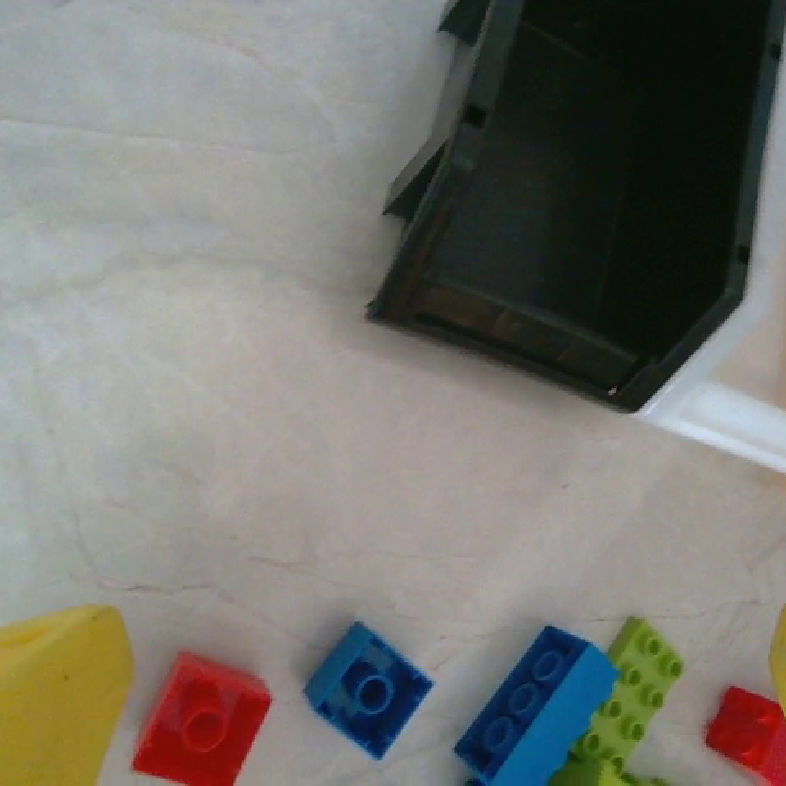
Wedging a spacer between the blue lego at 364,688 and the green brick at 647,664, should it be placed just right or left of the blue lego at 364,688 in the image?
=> Right.
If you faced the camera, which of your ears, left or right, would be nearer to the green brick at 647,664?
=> Left.
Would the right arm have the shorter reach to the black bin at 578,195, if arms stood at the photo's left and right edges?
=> Yes.
